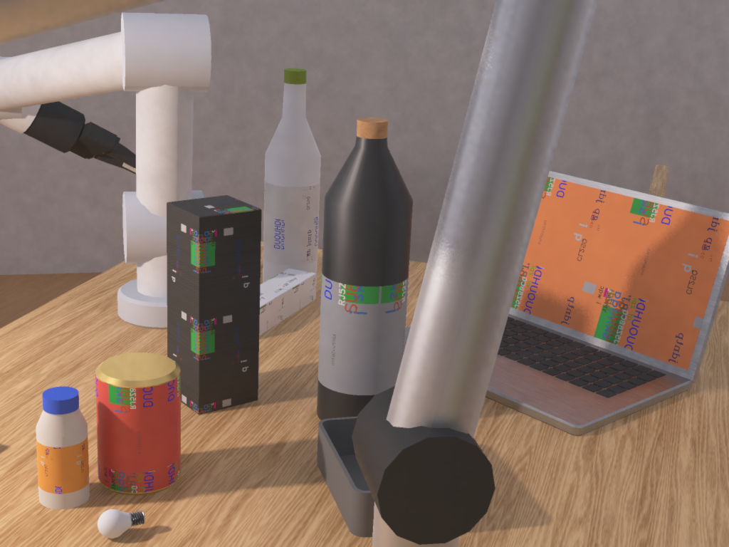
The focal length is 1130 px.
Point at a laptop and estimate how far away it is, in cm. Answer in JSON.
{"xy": [609, 304], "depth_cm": 137.7}
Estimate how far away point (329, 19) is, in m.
3.941
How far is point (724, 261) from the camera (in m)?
1.280
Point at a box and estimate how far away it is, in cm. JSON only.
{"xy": [214, 300], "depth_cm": 114.2}
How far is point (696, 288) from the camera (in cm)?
129.9
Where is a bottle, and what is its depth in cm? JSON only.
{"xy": [62, 450], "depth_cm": 95.7}
